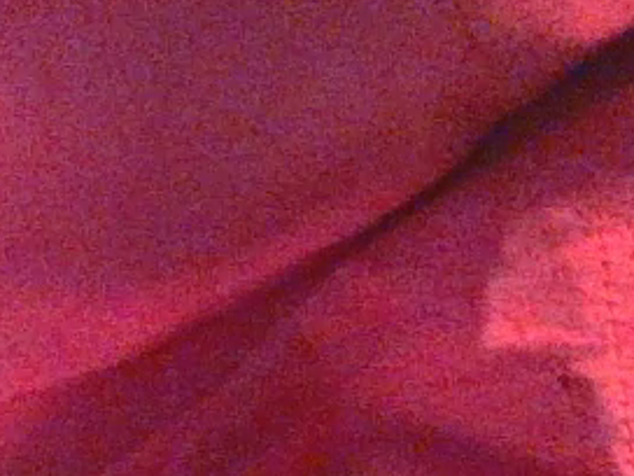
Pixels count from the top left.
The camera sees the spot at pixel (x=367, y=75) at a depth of one hundred seven millimetres.
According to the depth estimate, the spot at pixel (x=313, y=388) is one hundred thirteen millimetres from the camera.
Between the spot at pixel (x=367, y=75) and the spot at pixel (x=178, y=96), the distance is twenty-five millimetres.
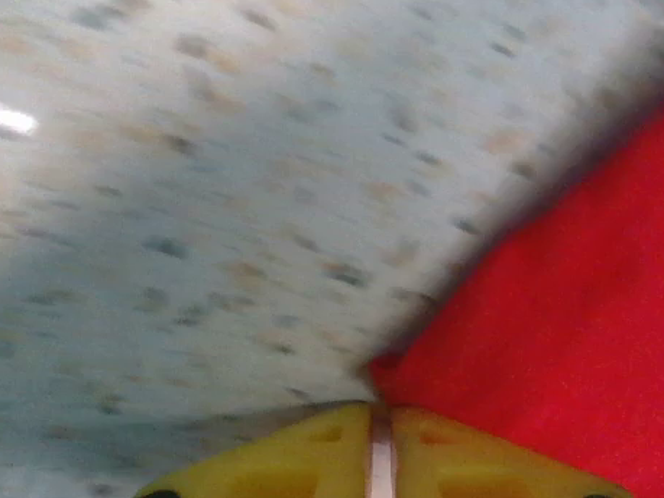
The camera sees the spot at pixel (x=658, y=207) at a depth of seventy-nine millimetres.
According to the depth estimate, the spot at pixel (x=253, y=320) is eighty-one millimetres from the camera.
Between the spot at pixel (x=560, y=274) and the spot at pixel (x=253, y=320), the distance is forty-six millimetres.
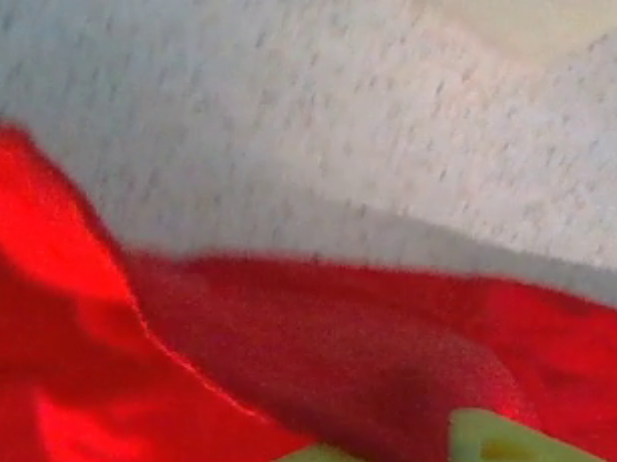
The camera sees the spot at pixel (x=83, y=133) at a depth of two hundred eighty-four millimetres.
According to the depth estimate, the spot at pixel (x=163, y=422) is two hundred sixty-five millimetres from the camera.
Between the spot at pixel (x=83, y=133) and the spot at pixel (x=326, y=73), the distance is one hundred one millimetres.
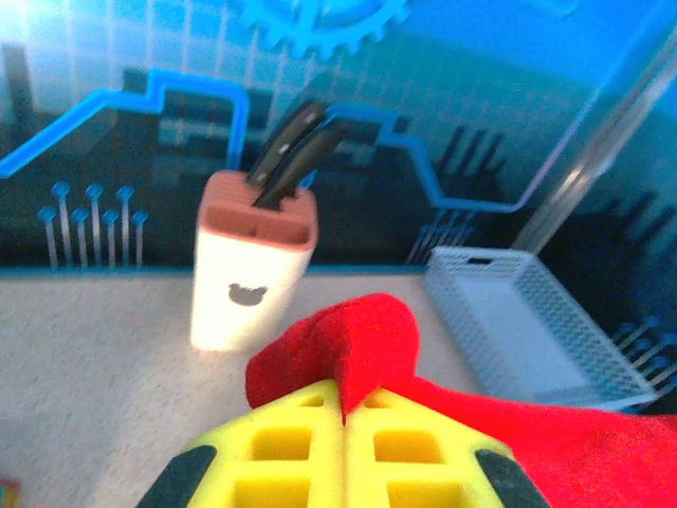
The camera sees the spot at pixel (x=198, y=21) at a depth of four hundred forty-eight millimetres.
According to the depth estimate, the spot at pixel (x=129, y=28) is four hundred thirty-one millimetres from the camera.
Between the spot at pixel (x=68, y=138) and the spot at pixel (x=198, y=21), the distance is two hundred six millimetres.
